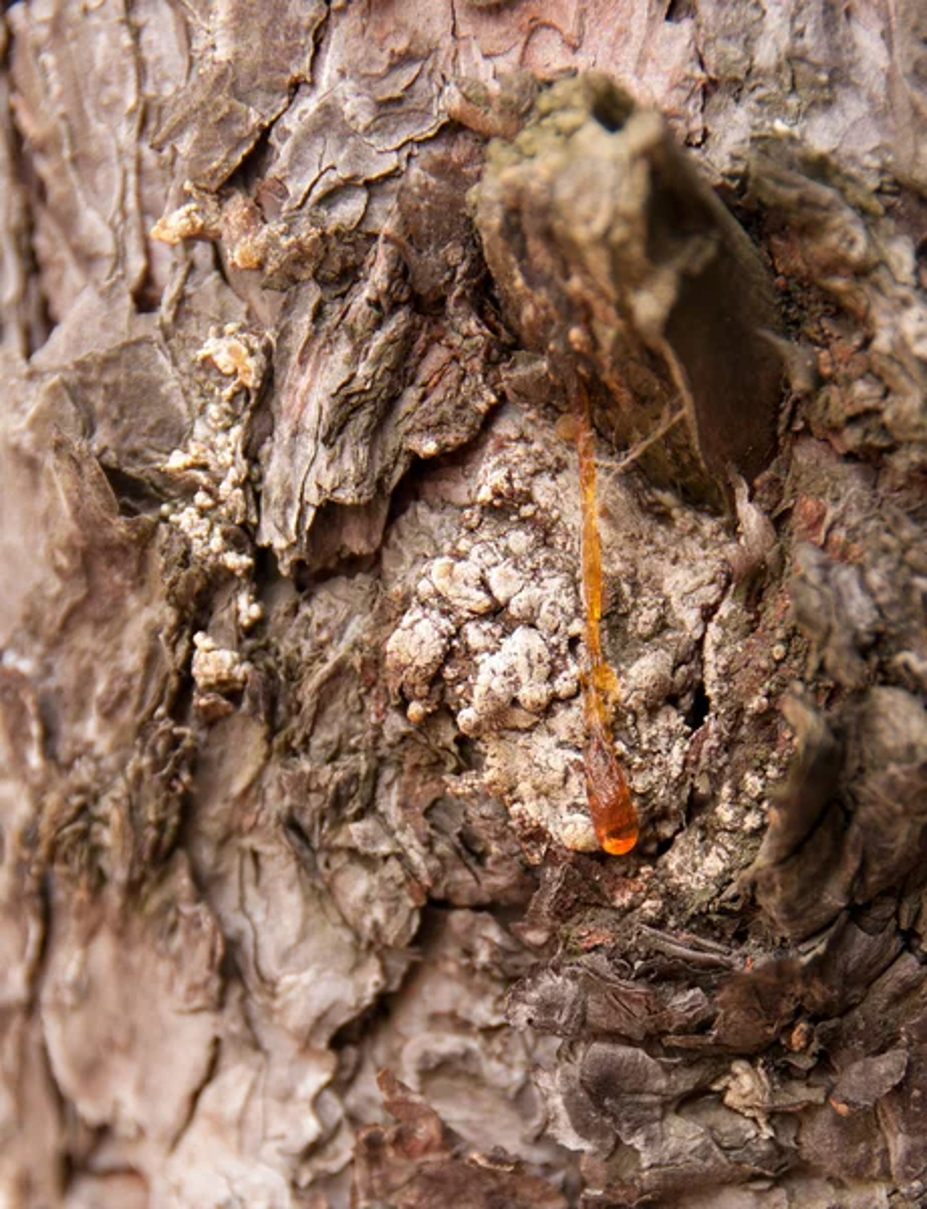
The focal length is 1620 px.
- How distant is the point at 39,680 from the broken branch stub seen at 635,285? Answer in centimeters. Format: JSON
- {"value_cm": 11.1}
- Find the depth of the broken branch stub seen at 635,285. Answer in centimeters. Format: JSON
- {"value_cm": 17.7}
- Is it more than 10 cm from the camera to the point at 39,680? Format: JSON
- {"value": true}
